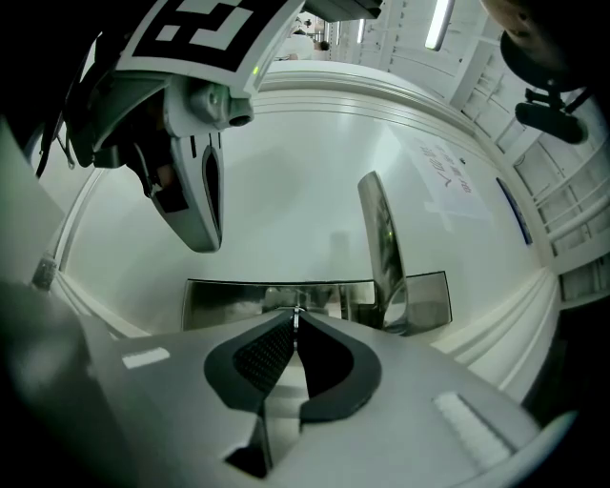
Q: Is the lock plate at (229, 305) or is point (407, 142) the farther one from the camera? Answer in a sentence.
A: I'd go with point (407, 142).
Q: Is point (359, 146) or is point (322, 189) the farther one from the camera? Answer in a sentence.
A: I'd go with point (359, 146).
Q: Is point (414, 265) or is point (301, 366) the farther one from the camera? Answer in a sentence.
A: I'd go with point (414, 265).
Q: Is point (316, 305) or is point (304, 258) the farther one from the camera? Answer in a sentence.
A: I'd go with point (304, 258).
